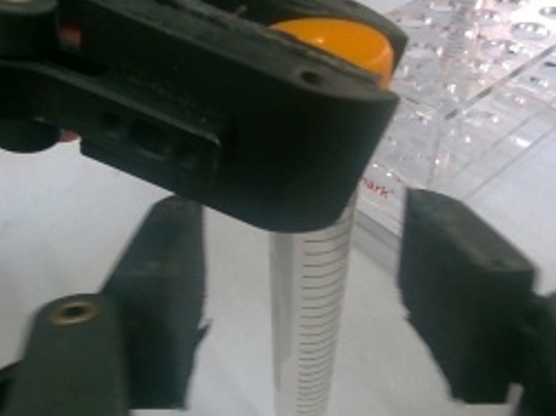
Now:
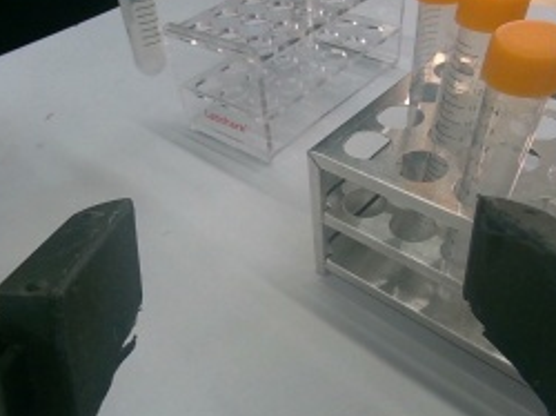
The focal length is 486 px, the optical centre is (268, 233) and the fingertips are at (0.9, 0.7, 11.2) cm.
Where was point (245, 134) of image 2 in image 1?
[390, 202]
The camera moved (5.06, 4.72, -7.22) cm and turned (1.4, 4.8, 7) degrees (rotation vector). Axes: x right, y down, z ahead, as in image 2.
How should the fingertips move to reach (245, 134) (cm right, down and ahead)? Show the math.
Match in image 1: (390, 202)
Lens distortion: small
With the camera's turn undone = (390, 202) rotated by (-1.4, -4.8, -7) degrees = (344, 202)
Disparity in x = 344 - 245 = 99 px
Pixels from centre = 344 - 268 = 76 px
Depth = (focal length × move right - pixels from centre × move ahead) / disparity = (486 × 5.06 - 76 × (-7.22)) / 99 = (2459.16 - (-548.72)) / 99 = 3007.88 / 99 = 30.4 cm
Right of the camera = (x - centre x) × depth / focal length = (245 - 268) × 30.4 / 486 = -1.4 cm
Down from the camera = (y - centre y) × depth / focal length = (134 - 233) × 30.4 / 486 = -6.2 cm
From the fingertips = (right, down, depth) - fingertips = (-1.4, -6.2, 30.4) - (0.9, 0.7, 11.2) = (-2.3, -6.9, 19.2) cm
Between the fingers? no
